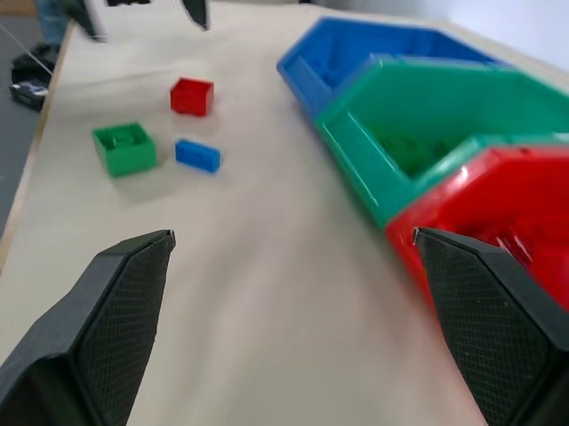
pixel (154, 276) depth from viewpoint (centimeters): 8.5
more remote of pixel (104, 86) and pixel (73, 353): pixel (104, 86)
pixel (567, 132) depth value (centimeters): 25.0
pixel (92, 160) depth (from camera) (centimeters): 24.4
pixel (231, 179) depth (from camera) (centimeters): 25.0
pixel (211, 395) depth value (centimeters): 14.0
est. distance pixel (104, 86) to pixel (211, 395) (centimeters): 30.2
